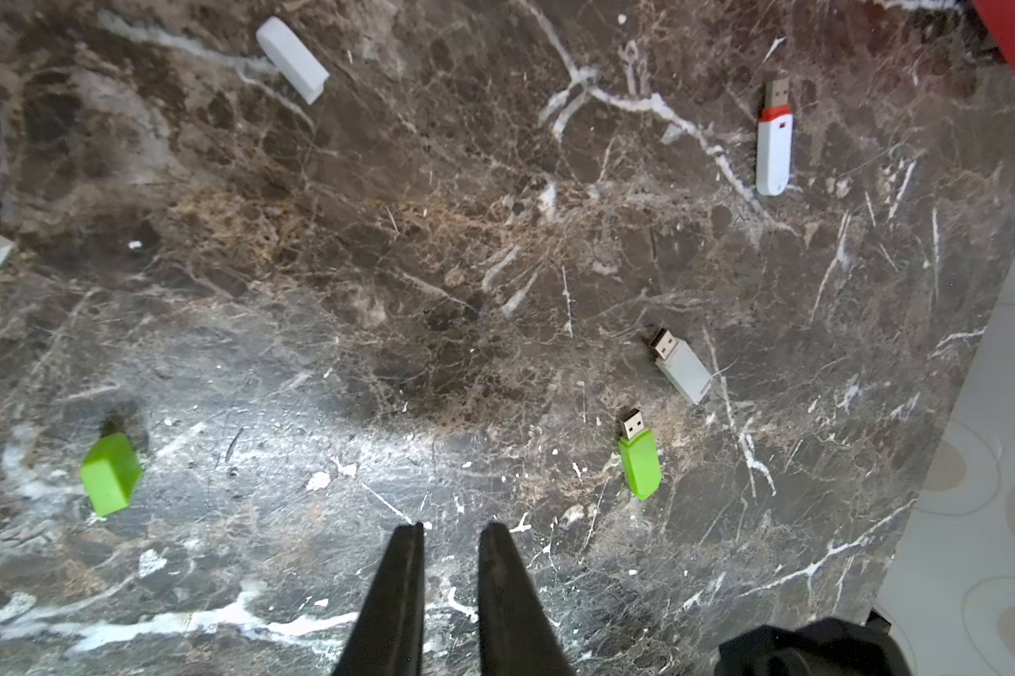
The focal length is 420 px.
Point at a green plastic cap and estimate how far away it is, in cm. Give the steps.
Pixel: (109, 472)
Endpoints: (97, 442), (127, 507)
Size in pixels = √((127 - 97)² + (507 - 442)²) = 72 px
Actual size ≈ 2.1 cm
Distance from the camera = focal length · actual size / size in pixels = 420 · 2.1 / 72 = 12.2 cm
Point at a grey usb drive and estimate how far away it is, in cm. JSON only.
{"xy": [686, 368], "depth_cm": 23.6}
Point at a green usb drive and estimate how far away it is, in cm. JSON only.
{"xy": [638, 463], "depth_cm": 23.8}
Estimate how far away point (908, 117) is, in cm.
27.8
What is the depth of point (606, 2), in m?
0.176
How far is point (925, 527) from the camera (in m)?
0.476
